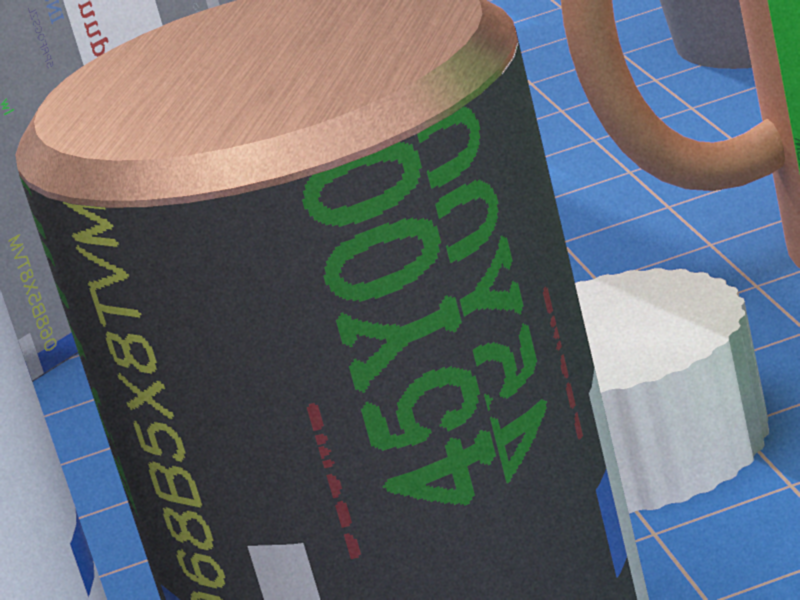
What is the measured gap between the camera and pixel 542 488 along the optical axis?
13.45 inches

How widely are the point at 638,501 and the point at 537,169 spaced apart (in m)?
0.101

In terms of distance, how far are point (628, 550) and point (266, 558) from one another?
0.200ft

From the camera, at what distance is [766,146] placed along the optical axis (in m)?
0.478

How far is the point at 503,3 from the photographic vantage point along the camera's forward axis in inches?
27.39

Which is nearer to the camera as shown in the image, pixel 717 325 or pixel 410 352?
pixel 410 352

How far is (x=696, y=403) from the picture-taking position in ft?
1.363

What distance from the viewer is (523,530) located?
0.341m

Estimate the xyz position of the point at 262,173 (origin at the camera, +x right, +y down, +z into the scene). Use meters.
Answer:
(-0.018, -0.016, 0.310)

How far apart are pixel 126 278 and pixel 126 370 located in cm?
1.6

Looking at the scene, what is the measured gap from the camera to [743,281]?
1.620ft

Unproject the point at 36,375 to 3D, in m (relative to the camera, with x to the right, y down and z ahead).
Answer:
(-0.081, 0.017, 0.534)

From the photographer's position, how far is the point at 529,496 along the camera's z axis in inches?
13.40

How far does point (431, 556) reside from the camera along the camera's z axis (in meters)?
0.335

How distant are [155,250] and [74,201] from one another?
1.4 cm

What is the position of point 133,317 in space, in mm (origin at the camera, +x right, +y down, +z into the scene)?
(-36, 2, 326)

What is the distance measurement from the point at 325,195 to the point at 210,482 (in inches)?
1.88

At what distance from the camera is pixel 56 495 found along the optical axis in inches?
12.77

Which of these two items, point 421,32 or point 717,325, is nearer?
point 421,32

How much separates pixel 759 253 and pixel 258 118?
0.207 m

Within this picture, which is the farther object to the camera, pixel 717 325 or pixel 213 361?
pixel 717 325
